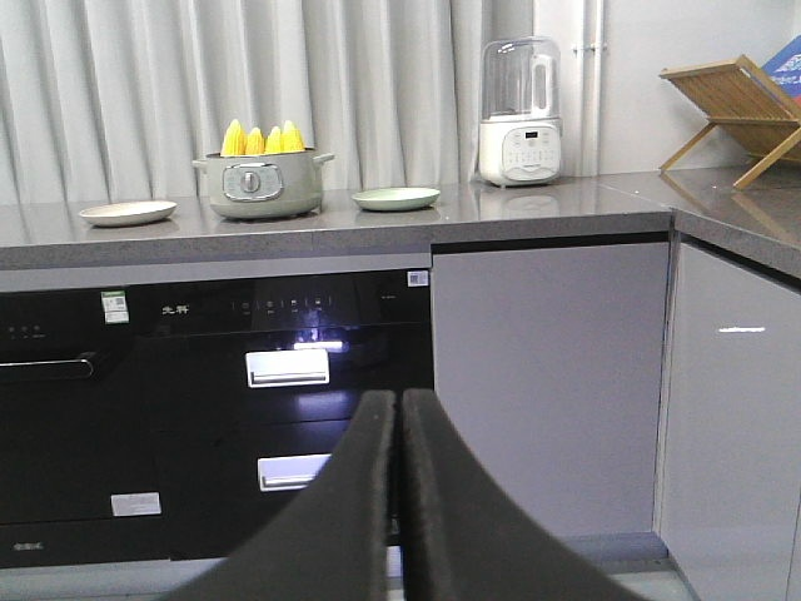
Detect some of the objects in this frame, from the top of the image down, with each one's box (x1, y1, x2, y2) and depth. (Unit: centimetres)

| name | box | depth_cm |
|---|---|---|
| white blender | [479, 36, 562, 187] | 153.3 |
| wooden folding rack | [660, 55, 801, 190] | 140.3 |
| yellow corn cob | [220, 119, 245, 157] | 135.9 |
| yellow corn cob | [282, 120, 305, 153] | 137.5 |
| yellow corn cob | [264, 126, 283, 154] | 139.3 |
| yellow corn cob | [244, 128, 264, 155] | 138.4 |
| gray cooking pot | [193, 149, 334, 219] | 123.3 |
| white plate | [352, 188, 441, 212] | 130.0 |
| white plate | [79, 200, 176, 227] | 128.2 |

